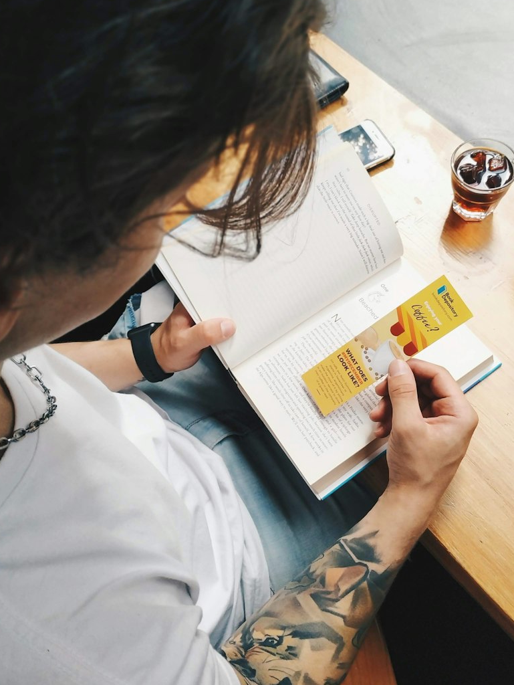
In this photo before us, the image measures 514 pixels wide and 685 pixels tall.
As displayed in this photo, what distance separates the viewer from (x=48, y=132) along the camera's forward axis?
1.03 ft

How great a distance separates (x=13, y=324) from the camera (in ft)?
1.42

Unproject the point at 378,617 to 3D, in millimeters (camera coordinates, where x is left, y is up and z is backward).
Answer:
(-274, -618, -1341)

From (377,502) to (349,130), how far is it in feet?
1.89

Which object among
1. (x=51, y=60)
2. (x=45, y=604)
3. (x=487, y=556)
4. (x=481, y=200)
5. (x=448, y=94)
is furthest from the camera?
(x=448, y=94)

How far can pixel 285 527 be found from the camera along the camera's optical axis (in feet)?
2.84

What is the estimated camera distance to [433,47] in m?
1.27

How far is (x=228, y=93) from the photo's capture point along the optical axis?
334mm

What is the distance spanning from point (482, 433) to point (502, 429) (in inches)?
1.0

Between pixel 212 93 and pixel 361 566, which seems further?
pixel 361 566

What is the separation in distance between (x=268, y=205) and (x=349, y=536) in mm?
450

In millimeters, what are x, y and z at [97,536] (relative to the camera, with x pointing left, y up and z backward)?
(150, -182, -571)

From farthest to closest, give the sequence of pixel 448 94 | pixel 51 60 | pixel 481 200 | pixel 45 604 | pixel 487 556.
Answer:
pixel 448 94 > pixel 481 200 > pixel 487 556 > pixel 45 604 > pixel 51 60

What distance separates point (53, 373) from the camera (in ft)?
2.36

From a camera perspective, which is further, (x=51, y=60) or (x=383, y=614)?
(x=383, y=614)

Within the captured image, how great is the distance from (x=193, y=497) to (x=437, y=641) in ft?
2.77

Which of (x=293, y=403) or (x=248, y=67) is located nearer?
(x=248, y=67)

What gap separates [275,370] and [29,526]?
39 centimetres

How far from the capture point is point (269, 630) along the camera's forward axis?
2.33 ft

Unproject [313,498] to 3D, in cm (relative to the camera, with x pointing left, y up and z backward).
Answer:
(-9, -23, -89)

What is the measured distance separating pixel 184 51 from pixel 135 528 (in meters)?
0.46

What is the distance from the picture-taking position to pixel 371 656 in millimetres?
816

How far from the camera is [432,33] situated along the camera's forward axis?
4.21ft
